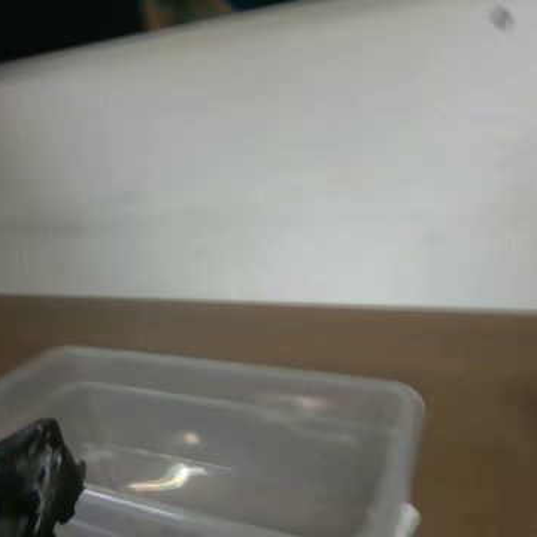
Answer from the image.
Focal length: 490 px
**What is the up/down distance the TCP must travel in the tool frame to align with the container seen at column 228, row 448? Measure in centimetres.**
21.3 down

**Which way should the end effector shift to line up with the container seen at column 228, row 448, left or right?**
left

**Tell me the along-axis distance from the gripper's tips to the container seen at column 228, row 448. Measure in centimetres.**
21.1

